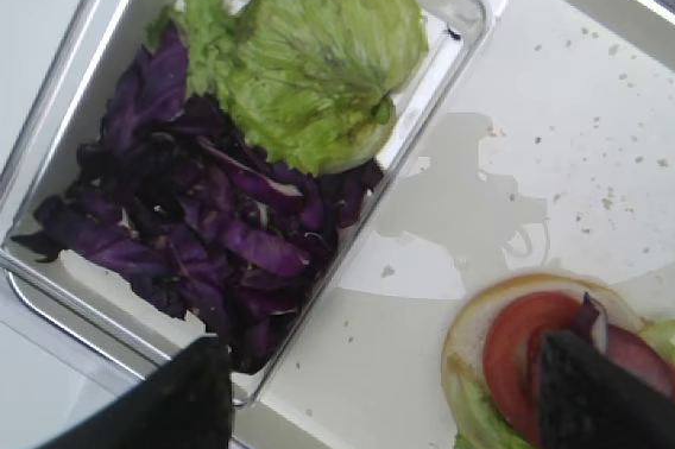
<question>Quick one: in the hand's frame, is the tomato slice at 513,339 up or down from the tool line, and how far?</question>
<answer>57 millimetres down</answer>
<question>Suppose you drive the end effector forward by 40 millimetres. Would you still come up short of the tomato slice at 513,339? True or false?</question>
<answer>true</answer>
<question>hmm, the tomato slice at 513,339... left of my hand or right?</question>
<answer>right</answer>
